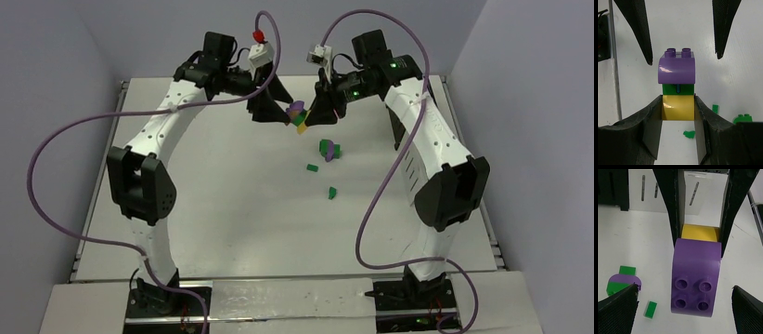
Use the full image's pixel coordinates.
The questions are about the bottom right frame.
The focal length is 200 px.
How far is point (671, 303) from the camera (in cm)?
14.4
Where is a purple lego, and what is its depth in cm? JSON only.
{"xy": [695, 275], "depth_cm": 13.1}
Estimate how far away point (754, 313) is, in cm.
9.4
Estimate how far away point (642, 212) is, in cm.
52.5
